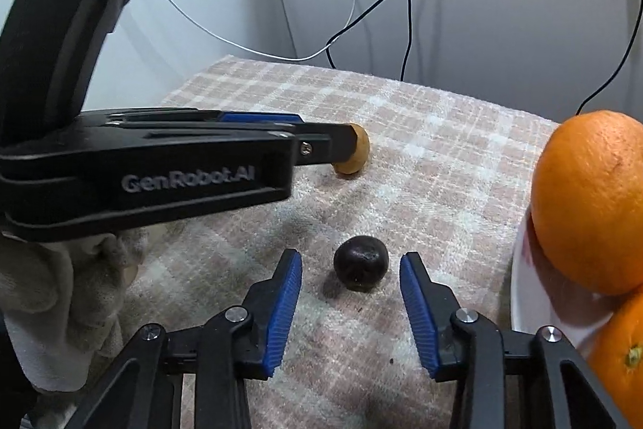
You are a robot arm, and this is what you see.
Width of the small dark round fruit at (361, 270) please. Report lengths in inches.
Best guess: 1.0 in.
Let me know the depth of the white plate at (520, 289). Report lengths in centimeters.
It's roughly 9.1 cm from the lens.
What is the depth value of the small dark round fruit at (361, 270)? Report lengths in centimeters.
Estimated at 12.5 cm.
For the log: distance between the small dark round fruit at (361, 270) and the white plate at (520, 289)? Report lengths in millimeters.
Around 68 mm.
